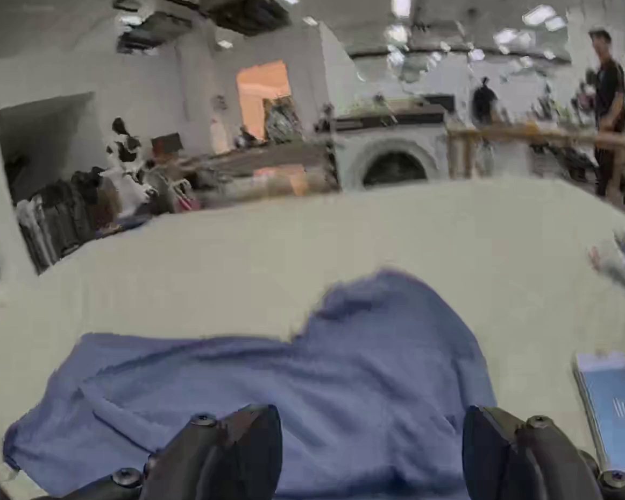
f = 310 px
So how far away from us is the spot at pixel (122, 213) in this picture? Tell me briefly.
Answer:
The camera is separated from the spot at pixel (122, 213) by 146.3 inches.
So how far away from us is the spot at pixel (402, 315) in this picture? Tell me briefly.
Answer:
The camera is separated from the spot at pixel (402, 315) by 14.4 inches.
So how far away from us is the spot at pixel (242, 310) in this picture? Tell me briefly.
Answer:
The camera is separated from the spot at pixel (242, 310) by 19.4 inches.
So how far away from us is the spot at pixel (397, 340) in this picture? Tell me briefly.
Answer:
The camera is separated from the spot at pixel (397, 340) by 13.3 inches.
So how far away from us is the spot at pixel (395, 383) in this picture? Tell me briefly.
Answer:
The camera is separated from the spot at pixel (395, 383) by 11.4 inches.
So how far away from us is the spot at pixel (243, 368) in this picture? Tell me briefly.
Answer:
The camera is separated from the spot at pixel (243, 368) by 14.2 inches.
